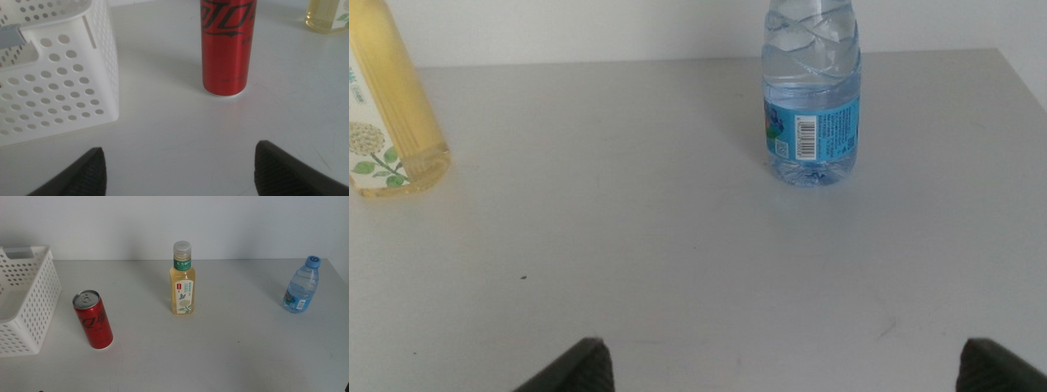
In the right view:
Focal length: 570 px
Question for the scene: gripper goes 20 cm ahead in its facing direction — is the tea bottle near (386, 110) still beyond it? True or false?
true
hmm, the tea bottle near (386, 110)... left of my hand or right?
left
